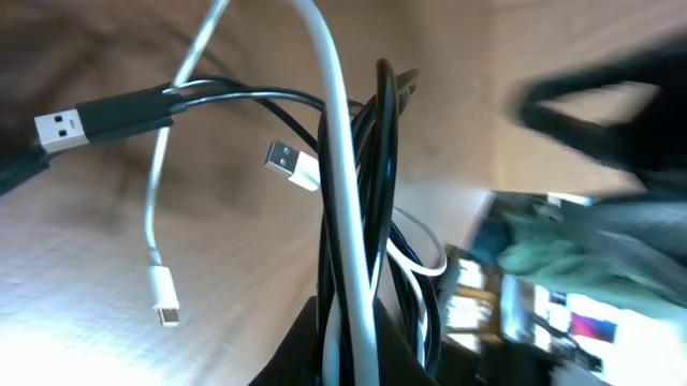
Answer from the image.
Distance of the white USB plug at (286,161) from camera < 400 millimetres?
Yes.
Distance of the small white plug at (166,314) from camera < 100 millimetres?
No.
Distance of the surface at (140,331) from camera < 98 millimetres?
No.
Distance of the black USB plug at (59,128) from camera < 200 millimetres?
Yes.
Distance of the surface at (545,69) from camera < 1000 millimetres?
Yes.
